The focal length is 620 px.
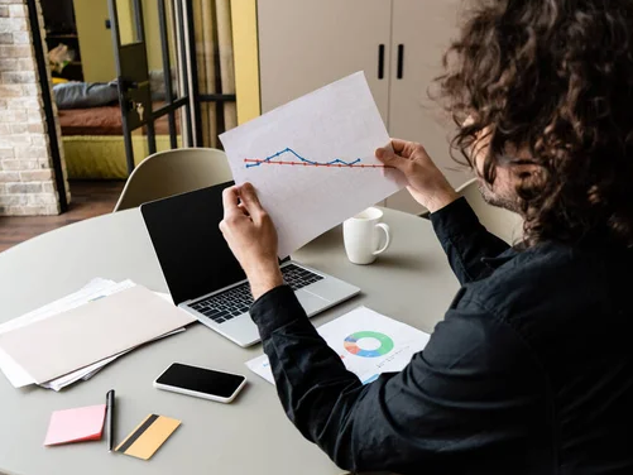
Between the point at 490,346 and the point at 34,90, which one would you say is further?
the point at 34,90

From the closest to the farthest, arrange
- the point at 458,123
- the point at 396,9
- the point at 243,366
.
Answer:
the point at 458,123 < the point at 243,366 < the point at 396,9

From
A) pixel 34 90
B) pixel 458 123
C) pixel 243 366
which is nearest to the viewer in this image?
pixel 458 123

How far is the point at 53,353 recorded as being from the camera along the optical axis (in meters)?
1.04

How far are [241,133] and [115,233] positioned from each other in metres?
0.71

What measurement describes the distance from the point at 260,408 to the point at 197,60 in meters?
2.91

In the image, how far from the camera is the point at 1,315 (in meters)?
1.19

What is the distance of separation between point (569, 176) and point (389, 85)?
8.25 ft

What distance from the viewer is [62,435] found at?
0.86m

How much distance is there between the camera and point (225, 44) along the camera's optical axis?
3431 millimetres

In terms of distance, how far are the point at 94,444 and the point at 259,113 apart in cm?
259

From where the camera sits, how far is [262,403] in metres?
0.92

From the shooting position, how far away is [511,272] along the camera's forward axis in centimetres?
67

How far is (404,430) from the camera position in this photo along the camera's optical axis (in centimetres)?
71

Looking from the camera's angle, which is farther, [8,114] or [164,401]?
[8,114]

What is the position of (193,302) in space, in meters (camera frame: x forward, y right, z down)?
(1.19, -0.24, 0.13)

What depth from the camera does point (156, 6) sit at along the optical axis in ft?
10.2

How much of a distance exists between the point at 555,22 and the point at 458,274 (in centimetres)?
60

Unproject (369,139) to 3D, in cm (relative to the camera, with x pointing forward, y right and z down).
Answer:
(108, 9, -17)

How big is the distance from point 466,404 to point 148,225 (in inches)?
26.9

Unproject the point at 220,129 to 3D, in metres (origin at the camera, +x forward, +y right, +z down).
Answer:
(3.63, -0.56, -0.64)

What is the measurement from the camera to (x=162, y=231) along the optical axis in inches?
45.6

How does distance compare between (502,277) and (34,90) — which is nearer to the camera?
(502,277)
